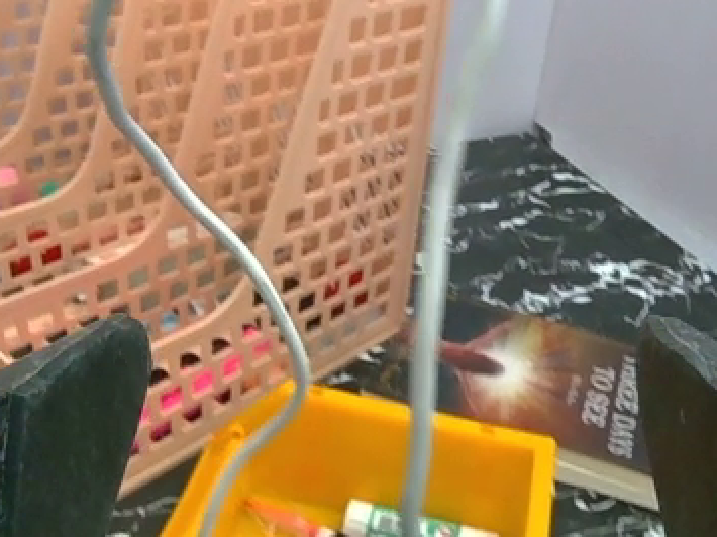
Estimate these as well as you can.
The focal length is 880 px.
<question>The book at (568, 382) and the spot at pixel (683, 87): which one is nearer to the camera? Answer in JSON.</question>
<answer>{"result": "book at (568, 382)"}</answer>
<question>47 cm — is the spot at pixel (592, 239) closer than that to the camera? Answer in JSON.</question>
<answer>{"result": false}</answer>
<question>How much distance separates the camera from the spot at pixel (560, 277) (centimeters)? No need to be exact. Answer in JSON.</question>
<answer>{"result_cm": 70}</answer>
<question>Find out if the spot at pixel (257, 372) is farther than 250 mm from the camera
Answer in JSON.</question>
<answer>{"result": true}</answer>
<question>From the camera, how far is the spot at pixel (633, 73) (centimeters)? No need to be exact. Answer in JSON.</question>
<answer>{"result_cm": 81}</answer>
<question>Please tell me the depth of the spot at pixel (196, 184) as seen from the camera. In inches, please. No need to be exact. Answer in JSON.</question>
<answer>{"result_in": 21}</answer>
